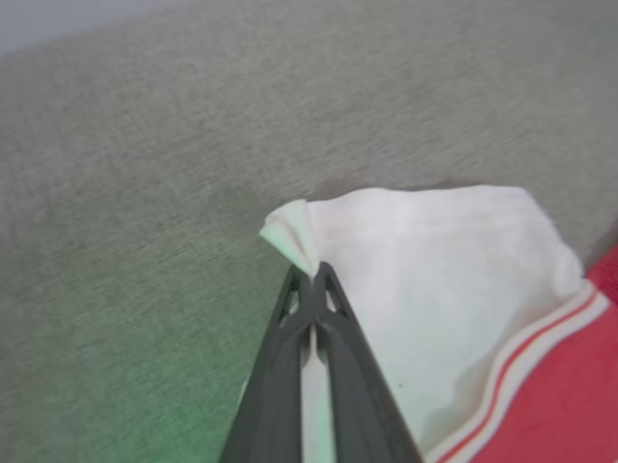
<question>Which of the two, the white sleeve @ <431, 258> or the surface at <480, 155>, is further from the camera?
[A] the white sleeve @ <431, 258> [B] the surface at <480, 155></question>
<answer>[B]</answer>
<question>What's the range from the camera to the surface at <595, 179>?
[A] 0.19 m [B] 0.39 m</question>
<answer>[A]</answer>
<question>Could you estimate how far the surface at <140, 42> is from the camera?
[A] 0.05 m [B] 0.08 m [C] 0.14 m</question>
<answer>[C]</answer>
<question>Let me know the depth of the surface at <20, 154>.
[A] 0.12 m [B] 0.06 m [C] 0.08 m [D] 0.04 m</question>
<answer>[A]</answer>
